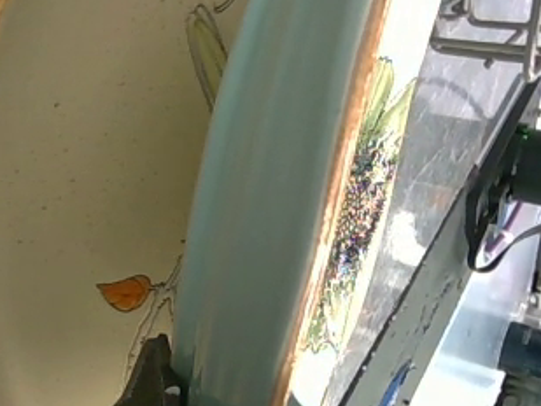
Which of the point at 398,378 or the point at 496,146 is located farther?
the point at 496,146

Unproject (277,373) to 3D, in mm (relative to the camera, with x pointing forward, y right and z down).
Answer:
(76, 1, 19)

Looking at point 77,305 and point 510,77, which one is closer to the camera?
point 77,305

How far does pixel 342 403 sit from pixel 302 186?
1.075 feet

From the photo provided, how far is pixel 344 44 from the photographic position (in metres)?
0.071

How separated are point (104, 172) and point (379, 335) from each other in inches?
11.70

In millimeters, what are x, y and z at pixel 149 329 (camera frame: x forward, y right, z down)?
(174, -31, 33)

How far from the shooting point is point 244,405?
8.1cm

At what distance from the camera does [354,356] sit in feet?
1.229

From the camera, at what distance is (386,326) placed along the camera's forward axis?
1.374ft

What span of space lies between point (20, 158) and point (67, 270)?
0.099 ft

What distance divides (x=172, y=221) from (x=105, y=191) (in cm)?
2.8

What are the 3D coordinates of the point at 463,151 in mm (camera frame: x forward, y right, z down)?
(491, 133, -35)

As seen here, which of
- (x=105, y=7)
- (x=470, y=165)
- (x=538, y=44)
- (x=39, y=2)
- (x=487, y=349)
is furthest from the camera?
(x=487, y=349)

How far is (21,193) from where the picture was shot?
0.124 m

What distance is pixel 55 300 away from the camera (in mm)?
140

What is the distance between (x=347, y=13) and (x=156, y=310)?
4.73 inches

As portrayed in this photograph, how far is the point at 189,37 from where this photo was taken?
0.166m

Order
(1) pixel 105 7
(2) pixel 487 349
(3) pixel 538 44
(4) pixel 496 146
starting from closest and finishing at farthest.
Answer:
(1) pixel 105 7
(3) pixel 538 44
(4) pixel 496 146
(2) pixel 487 349

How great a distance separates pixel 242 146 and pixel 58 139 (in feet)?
0.211

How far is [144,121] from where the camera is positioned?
0.156 meters

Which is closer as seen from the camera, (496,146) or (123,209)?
(123,209)

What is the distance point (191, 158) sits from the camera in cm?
17.3
